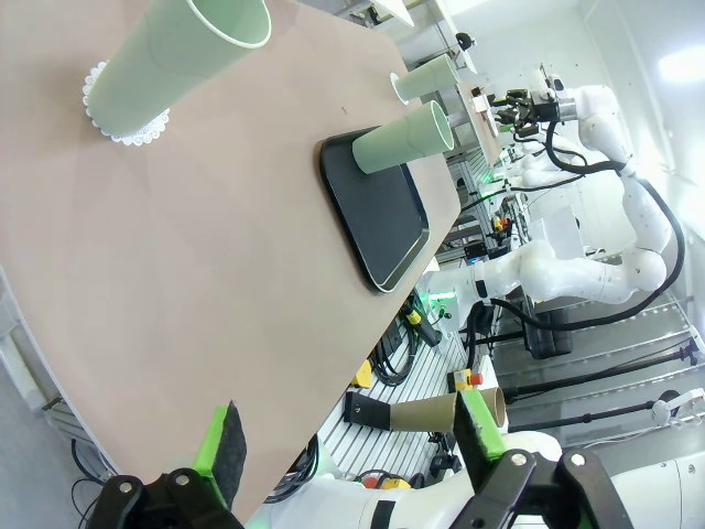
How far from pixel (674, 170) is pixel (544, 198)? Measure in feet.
4.9

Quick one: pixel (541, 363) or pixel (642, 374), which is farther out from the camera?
pixel (541, 363)

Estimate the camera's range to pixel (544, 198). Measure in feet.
11.2

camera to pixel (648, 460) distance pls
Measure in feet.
7.5

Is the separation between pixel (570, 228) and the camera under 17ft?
yes

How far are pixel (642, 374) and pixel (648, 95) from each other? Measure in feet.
8.9

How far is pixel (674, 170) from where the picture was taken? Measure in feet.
9.7

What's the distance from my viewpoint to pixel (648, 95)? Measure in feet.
9.6

